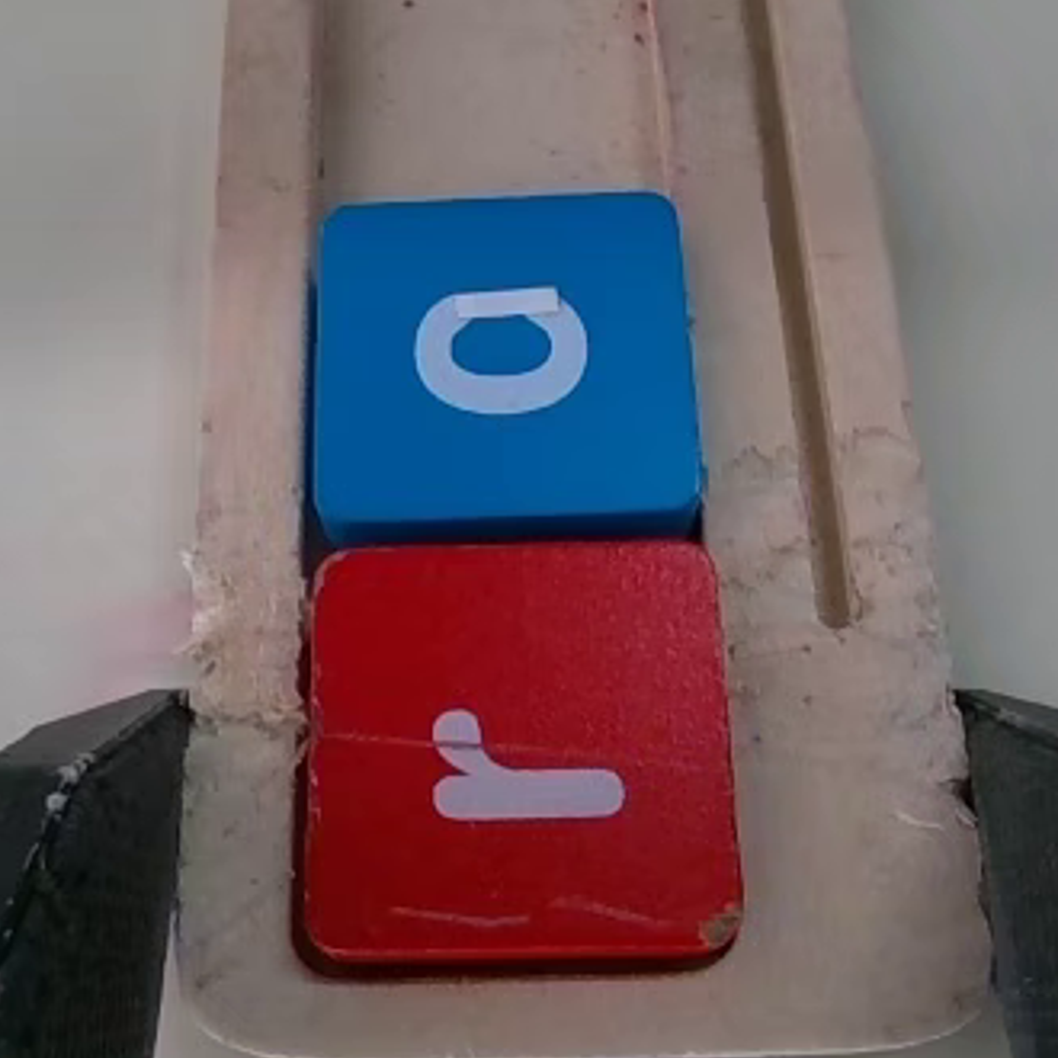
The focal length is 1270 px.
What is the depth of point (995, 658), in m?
0.102
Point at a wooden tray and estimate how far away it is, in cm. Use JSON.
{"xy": [476, 30], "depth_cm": 12.6}
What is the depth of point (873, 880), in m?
0.094
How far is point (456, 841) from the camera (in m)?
0.092
